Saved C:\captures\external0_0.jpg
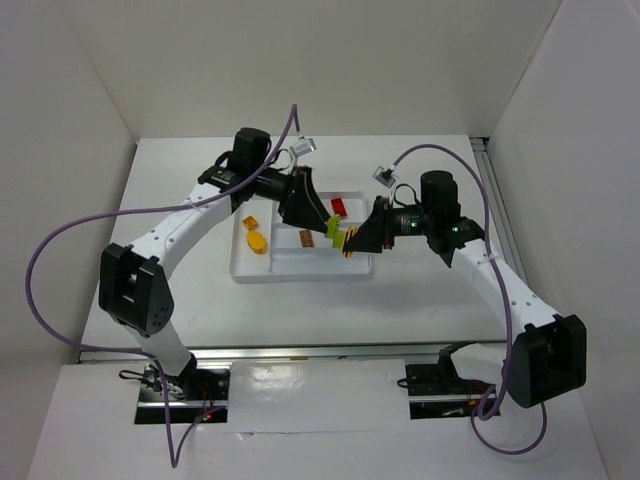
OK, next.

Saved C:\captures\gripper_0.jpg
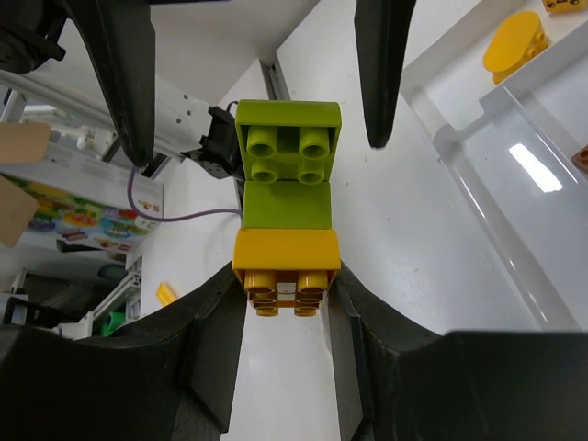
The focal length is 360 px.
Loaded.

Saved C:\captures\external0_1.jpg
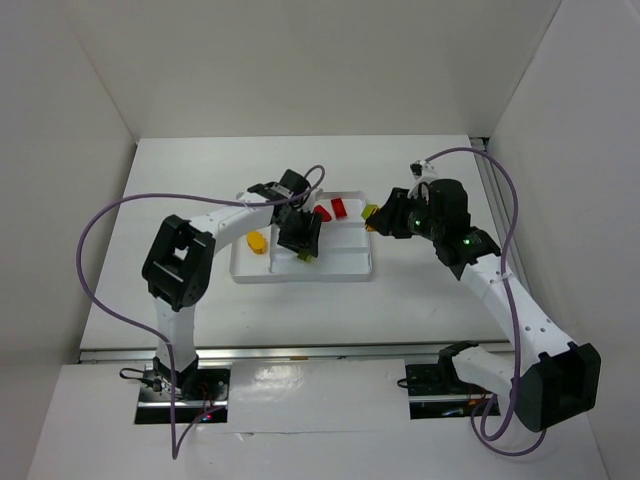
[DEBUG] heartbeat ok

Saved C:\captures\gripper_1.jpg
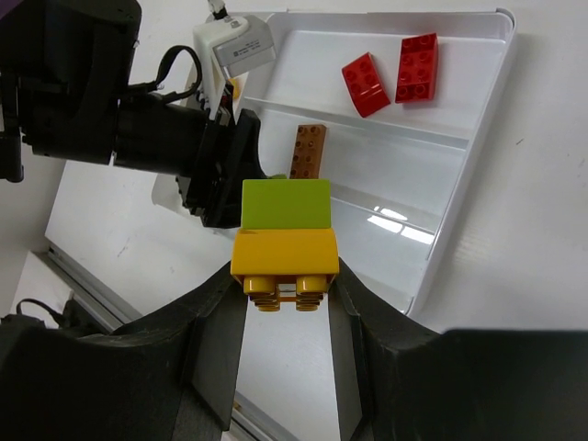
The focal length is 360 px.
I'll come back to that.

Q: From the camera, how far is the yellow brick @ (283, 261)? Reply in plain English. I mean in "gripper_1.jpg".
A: I'd say 10.5cm.
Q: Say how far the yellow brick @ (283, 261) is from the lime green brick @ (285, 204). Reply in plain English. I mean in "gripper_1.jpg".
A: About 2.8cm, straight-line.
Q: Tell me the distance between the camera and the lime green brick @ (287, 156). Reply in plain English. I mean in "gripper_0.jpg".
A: Somewhere near 11.6cm.
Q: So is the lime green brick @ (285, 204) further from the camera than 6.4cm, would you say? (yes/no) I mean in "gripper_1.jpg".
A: Yes.
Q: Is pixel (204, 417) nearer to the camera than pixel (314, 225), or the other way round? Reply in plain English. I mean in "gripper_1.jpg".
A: Pixel (204, 417) is closest.
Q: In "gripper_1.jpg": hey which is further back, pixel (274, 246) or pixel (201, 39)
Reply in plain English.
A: I think pixel (201, 39).
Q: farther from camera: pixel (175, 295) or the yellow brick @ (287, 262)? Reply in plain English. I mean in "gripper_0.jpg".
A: Pixel (175, 295) is further away.
